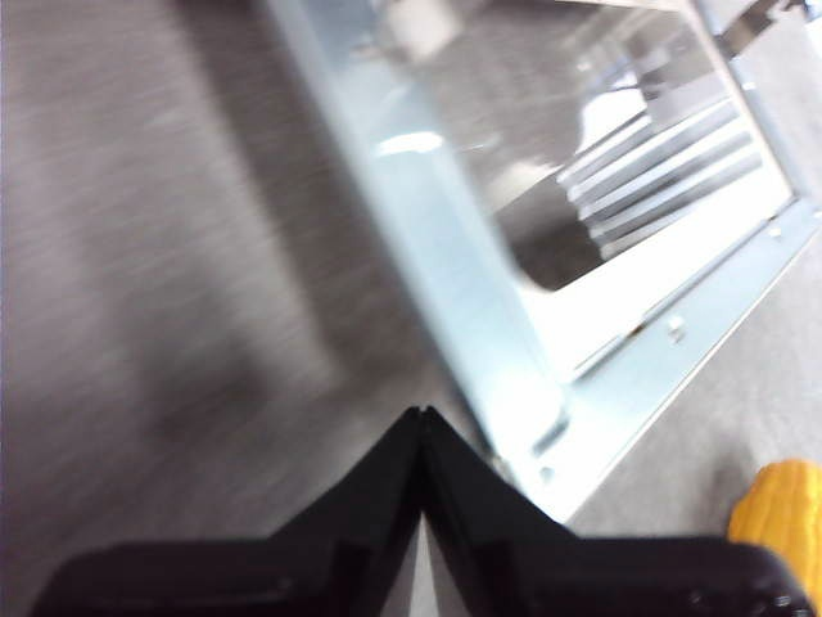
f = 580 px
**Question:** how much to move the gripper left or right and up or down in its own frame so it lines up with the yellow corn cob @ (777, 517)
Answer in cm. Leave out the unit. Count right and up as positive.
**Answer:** +13.5, -8.1

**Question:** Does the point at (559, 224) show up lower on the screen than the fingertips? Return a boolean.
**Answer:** false

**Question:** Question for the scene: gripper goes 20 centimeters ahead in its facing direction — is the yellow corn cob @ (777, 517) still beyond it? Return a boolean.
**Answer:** false

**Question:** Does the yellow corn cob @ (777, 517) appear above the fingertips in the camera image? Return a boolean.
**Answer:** false

